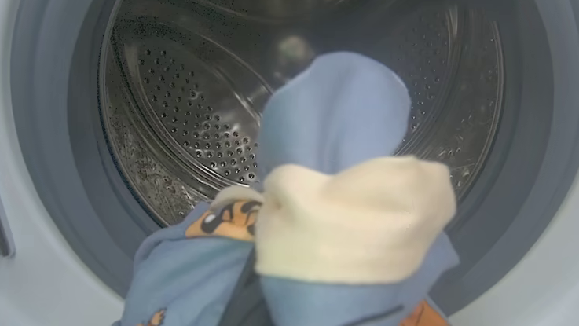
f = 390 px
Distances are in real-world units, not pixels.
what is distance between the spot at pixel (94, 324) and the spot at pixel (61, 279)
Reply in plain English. Between the spot at pixel (94, 324) and the spot at pixel (61, 279), the distance is 4.3 centimeters.
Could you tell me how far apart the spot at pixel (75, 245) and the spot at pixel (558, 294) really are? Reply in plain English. Between the spot at pixel (75, 245) and the spot at pixel (558, 294), the distance is 33.0 centimeters.
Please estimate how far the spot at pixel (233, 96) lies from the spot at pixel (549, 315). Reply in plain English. The distance from the spot at pixel (233, 96) to the spot at pixel (549, 315) is 40.2 centimeters.
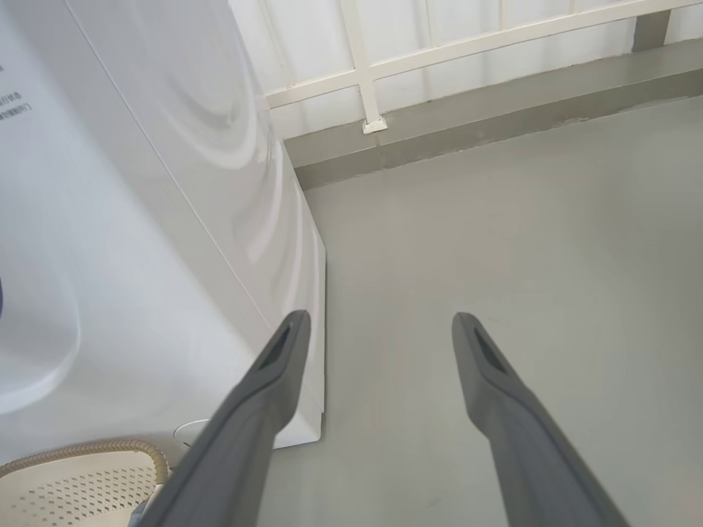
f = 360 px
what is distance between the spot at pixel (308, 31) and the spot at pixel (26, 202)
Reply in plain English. Between the spot at pixel (308, 31) and the spot at pixel (26, 202), the distance is 86.3 centimeters.
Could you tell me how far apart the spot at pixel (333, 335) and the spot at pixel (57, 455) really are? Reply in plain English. Between the spot at pixel (333, 335) and the spot at pixel (57, 455), the distance is 37.6 centimeters.
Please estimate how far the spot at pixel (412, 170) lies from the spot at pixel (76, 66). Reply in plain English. The distance from the spot at pixel (412, 170) to the spot at pixel (76, 66) is 83.8 centimeters.
